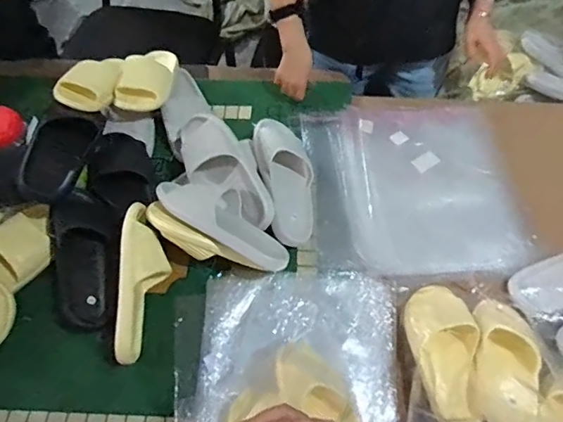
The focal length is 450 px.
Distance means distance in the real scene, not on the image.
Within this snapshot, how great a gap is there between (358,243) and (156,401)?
0.425m

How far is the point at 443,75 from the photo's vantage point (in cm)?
107.2

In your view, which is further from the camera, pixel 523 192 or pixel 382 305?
pixel 523 192

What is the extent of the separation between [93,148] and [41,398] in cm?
43.5

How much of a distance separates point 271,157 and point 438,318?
39.5 centimetres

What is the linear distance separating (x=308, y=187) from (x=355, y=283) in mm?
201

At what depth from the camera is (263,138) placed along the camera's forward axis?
2.846 feet

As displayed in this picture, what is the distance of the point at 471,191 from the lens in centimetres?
88.7

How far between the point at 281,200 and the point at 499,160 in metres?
0.488

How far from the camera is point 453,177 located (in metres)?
0.899

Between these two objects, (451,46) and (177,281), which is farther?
(451,46)

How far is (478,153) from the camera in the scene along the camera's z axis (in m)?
0.937

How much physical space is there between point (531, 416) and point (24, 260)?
0.820 meters

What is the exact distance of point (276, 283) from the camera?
0.789 meters

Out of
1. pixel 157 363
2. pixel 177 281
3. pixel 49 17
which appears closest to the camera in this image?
pixel 157 363

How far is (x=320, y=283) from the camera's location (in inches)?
31.20

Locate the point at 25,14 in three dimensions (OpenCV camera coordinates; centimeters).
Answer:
(-59.8, -46.0, 106.2)

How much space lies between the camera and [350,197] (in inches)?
34.15

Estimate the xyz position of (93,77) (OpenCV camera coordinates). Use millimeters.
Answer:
(-378, -268, 913)

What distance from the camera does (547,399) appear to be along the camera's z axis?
653mm

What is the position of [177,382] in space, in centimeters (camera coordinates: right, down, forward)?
(-16.2, 26.8, 71.1)

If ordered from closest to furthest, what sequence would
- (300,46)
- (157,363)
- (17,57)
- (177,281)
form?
(157,363) < (177,281) < (300,46) < (17,57)

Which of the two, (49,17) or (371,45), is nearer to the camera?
(371,45)
